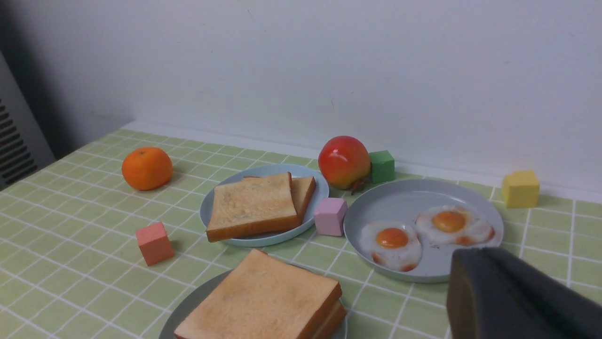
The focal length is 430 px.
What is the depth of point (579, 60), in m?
0.496
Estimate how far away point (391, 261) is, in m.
0.489
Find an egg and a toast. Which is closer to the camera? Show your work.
Egg: pixel (389, 243), depth ≈ 51.2 cm
Toast: pixel (254, 210), depth ≈ 56.3 cm
Comparison: 51.2 < 56.3
Answer: egg
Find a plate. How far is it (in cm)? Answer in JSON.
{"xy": [393, 201], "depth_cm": 59.1}
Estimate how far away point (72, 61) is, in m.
0.998
